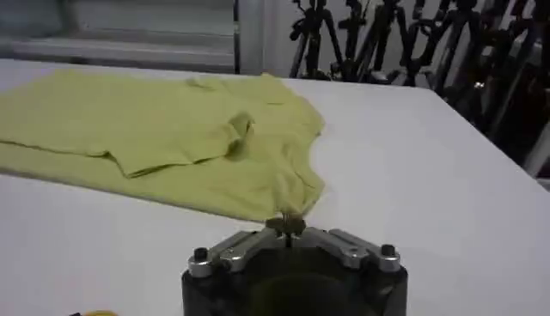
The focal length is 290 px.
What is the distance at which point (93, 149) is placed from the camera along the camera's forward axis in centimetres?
31.6

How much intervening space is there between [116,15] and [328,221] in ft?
5.138

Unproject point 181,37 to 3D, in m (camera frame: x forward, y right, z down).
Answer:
(1.267, -0.433, -0.563)

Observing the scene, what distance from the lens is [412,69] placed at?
1173 mm

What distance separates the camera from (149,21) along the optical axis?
4.397 feet

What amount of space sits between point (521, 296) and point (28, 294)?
317mm

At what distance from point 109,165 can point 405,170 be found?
318 mm

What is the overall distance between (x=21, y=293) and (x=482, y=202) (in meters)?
0.371

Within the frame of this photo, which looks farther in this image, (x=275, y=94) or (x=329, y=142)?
(x=275, y=94)

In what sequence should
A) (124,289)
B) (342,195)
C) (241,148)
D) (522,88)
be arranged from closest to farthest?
(124,289)
(342,195)
(241,148)
(522,88)

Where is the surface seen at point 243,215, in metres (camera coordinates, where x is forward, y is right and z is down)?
(0.240, -0.029, 0.044)

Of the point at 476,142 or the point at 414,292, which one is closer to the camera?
the point at 414,292

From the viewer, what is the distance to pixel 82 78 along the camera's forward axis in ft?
1.743

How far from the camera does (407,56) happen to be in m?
1.158

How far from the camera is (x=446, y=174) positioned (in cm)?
30.9

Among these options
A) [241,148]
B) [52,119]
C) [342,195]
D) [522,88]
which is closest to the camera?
[342,195]

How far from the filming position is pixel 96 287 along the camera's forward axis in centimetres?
18.2

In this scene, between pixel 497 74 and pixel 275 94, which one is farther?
pixel 497 74

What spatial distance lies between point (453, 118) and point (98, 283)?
495 mm

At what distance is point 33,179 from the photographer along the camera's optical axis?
0.906ft

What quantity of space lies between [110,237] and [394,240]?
0.222 meters

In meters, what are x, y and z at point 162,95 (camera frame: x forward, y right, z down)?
(0.472, -0.193, -0.112)

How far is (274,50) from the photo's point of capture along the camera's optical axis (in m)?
1.484
